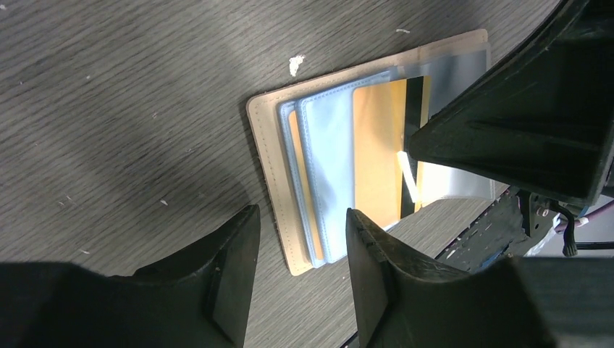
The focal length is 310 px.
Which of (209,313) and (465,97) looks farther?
(465,97)

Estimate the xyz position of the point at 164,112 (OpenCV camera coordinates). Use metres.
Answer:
(-0.055, -0.024, 0.121)

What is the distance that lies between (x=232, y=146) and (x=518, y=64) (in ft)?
0.396

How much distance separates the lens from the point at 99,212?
121 millimetres

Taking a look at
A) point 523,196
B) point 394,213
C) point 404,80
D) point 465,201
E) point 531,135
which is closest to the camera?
point 531,135

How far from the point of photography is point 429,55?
178 mm

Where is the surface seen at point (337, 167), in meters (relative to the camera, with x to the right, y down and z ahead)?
(0.016, -0.004, 0.164)

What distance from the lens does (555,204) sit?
30.7 cm

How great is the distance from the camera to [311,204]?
0.165 metres

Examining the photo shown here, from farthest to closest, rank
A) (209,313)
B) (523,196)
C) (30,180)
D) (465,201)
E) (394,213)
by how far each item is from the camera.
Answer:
(523,196)
(465,201)
(394,213)
(30,180)
(209,313)

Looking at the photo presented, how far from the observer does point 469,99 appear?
0.140 metres

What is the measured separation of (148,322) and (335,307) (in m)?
0.181

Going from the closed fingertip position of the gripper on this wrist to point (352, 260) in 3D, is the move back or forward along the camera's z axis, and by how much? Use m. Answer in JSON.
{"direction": "back", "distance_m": 0.027}

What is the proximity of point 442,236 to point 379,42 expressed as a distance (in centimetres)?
16.4

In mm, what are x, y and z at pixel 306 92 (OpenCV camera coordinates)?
(0, -38, 146)

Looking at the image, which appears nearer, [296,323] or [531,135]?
[531,135]

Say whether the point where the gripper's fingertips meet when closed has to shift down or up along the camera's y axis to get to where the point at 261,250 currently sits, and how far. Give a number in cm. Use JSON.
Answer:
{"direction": "down", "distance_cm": 2.2}

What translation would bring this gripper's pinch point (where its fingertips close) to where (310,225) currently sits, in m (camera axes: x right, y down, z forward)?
(0.005, 0.009, 0.020)

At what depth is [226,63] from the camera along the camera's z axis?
0.414 feet

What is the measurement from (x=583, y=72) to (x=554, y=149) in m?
0.032

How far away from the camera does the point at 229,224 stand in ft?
0.384

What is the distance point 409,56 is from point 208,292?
0.515ft

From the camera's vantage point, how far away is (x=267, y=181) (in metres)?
0.151

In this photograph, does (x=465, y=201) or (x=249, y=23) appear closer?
(x=249, y=23)

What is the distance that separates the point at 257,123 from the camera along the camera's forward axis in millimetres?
139

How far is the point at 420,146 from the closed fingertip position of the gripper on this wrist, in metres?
0.074

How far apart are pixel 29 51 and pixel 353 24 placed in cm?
12.5
